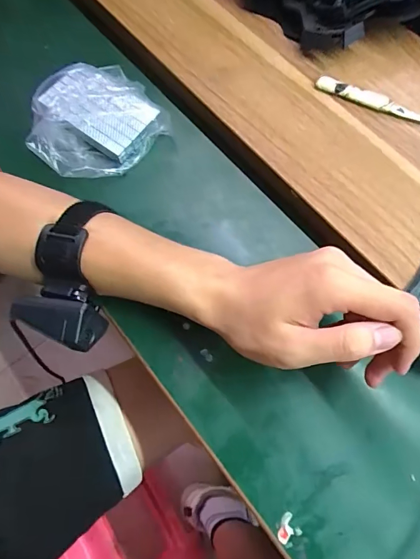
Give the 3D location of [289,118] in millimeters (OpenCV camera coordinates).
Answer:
(70, -142, 354)

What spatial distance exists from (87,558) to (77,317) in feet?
1.435

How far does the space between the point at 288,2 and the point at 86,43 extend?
8.04 inches

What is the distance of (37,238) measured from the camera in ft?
0.982

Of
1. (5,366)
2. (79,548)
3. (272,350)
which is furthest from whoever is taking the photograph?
(5,366)

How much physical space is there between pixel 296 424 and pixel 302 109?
26.9 centimetres

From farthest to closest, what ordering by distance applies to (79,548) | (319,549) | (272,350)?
(79,548), (319,549), (272,350)

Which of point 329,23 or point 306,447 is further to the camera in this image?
point 329,23

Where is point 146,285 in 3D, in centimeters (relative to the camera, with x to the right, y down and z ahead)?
(-4.4, 0.4, 28.4)

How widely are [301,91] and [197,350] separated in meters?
0.249

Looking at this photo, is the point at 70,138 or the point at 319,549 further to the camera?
the point at 70,138

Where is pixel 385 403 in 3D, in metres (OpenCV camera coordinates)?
(0.132, 0.093, 0.300)

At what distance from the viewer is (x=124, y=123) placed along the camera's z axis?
0.370 metres

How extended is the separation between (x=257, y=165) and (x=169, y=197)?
84 mm

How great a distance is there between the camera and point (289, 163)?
1.129 ft

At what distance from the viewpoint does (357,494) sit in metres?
0.281

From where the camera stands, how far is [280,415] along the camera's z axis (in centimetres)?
30.4

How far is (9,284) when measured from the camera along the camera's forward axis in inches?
40.95

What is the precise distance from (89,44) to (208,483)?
87.8 centimetres

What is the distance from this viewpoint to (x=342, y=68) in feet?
1.218

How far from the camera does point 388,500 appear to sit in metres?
0.278

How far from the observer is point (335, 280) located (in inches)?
8.78

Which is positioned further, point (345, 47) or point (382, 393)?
point (345, 47)
